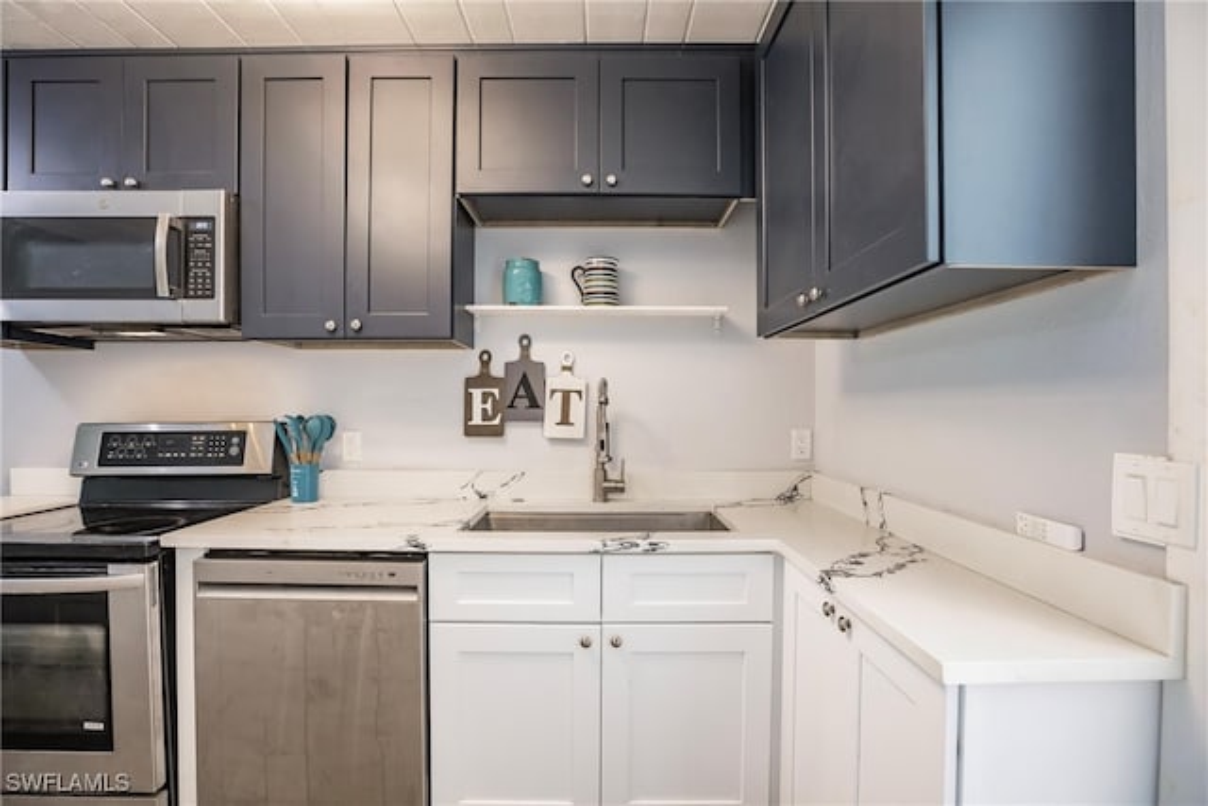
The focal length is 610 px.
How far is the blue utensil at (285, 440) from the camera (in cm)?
212.3
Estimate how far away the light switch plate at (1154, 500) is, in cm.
90.6
